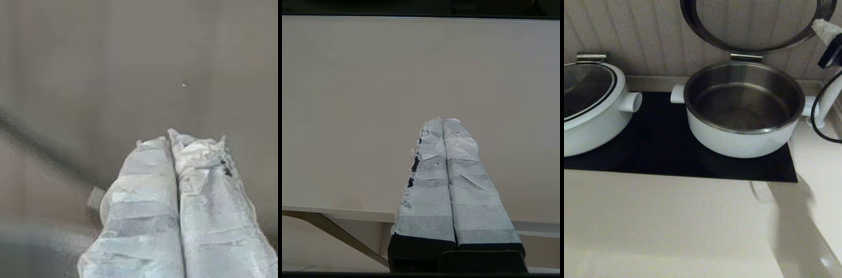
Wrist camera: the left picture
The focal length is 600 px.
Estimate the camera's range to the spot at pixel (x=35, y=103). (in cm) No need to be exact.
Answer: 46 cm
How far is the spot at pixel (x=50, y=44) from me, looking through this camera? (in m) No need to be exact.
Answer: 0.43 m
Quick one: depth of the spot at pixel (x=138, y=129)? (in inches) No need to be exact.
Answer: 16 in
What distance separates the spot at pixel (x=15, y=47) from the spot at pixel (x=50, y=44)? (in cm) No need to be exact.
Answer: 3 cm
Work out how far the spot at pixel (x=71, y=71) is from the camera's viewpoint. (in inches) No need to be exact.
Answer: 17 in
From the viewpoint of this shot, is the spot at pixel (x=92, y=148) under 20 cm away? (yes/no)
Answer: no
